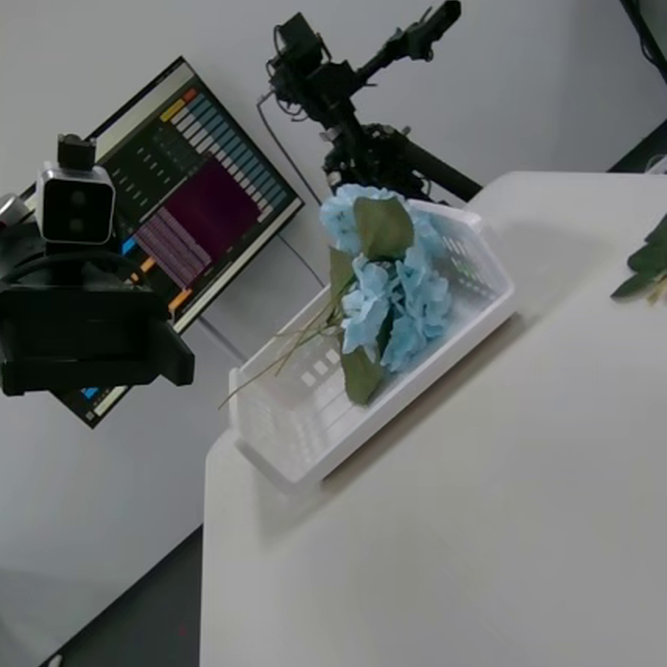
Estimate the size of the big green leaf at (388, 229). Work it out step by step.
Actual size: about 6.4 cm
Edges: (357, 229), (412, 229)
Size in the image = 412 - 357 = 55 px
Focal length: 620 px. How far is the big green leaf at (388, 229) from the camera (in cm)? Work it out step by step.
Distance from the camera = focal length * actual size / size in the image = 620 * 6.4 / 55 = 72.1 cm
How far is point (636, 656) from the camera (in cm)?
33.9
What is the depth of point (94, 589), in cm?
294.3
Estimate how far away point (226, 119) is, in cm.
205.1
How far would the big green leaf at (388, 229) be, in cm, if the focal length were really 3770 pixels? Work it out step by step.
Distance from the camera = focal length * actual size / size in the image = 3770 * 6.4 / 55 = 438.7 cm
